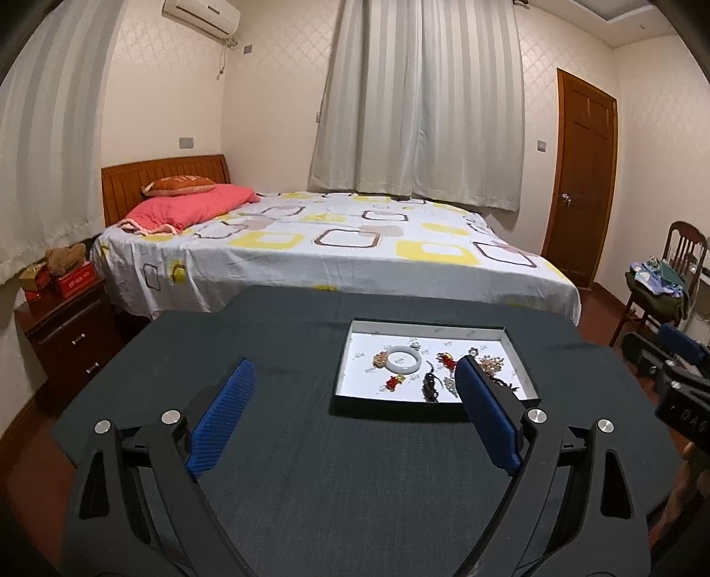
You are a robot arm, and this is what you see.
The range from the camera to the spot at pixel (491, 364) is 45.6 centimeters.
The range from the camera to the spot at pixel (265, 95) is 179.7 centimeters.
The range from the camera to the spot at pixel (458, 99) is 158.0 centimeters.
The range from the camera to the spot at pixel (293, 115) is 186.9 centimeters.
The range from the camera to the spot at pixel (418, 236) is 99.8 centimeters.
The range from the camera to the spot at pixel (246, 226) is 107.9 centimeters.
